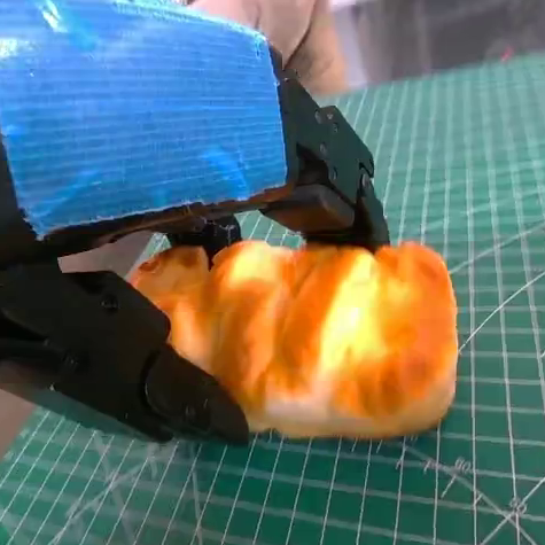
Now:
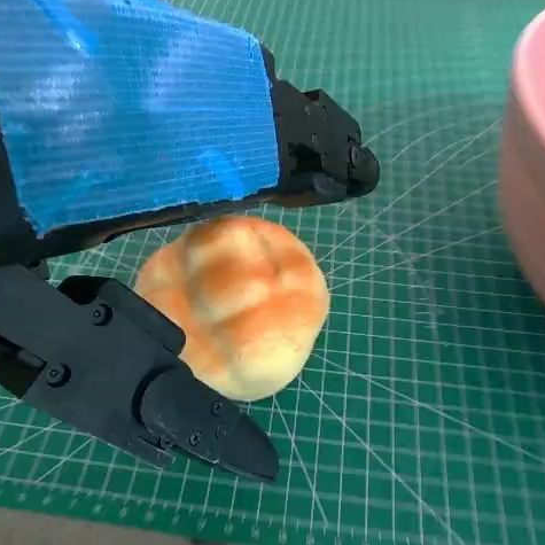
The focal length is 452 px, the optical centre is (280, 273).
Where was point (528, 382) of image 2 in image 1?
out of view
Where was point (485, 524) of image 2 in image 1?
out of view
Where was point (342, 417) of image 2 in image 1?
out of view
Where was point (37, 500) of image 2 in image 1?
out of view
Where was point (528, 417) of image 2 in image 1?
out of view
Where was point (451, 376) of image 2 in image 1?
out of view
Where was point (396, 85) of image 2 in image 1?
[543, 194]
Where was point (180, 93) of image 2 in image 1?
moved
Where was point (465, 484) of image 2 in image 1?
out of view
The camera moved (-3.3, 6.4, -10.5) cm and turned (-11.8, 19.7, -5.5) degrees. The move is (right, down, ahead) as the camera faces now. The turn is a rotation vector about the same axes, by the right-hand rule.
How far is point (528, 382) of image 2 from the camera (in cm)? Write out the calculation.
In image 1: out of view, so can't triangulate
Depth: about 18.6 cm
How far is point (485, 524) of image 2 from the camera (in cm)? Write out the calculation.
In image 1: out of view, so can't triangulate
Depth: about 15.5 cm
